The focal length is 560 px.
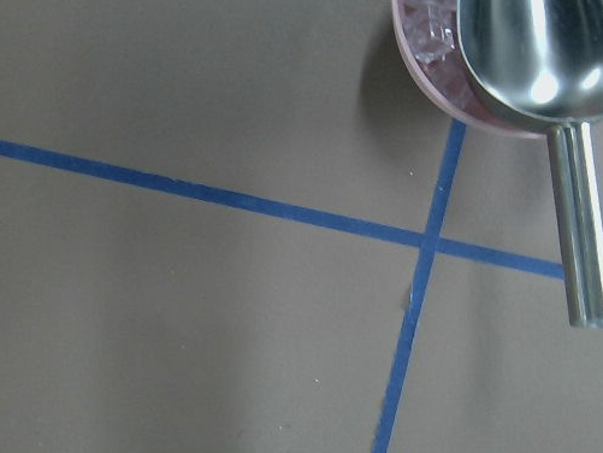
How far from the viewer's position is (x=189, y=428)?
36.4 cm

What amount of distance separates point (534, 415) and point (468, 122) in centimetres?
20.4

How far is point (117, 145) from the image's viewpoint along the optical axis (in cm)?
35.8

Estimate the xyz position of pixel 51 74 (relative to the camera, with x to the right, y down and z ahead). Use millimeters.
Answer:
(-158, -96, 356)

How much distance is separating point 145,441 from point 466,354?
8.63 inches

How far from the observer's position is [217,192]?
35.9 cm

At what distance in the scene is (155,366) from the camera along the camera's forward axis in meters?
0.36

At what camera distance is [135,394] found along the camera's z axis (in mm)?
363

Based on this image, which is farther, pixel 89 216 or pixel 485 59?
pixel 89 216

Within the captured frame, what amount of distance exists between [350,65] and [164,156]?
0.434 feet

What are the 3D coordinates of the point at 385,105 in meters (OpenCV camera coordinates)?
(0.054, -0.078, 0.358)

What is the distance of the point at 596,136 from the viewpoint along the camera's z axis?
360mm

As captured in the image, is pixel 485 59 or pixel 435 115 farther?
pixel 435 115

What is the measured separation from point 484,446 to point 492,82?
239mm

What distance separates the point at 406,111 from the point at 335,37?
0.07m

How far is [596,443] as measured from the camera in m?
0.37

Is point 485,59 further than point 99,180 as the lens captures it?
No

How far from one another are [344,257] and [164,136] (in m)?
0.14

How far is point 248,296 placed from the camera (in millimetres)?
362

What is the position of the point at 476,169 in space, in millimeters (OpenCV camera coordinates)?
(113, -37, 360)

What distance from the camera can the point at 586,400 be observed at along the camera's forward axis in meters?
0.36
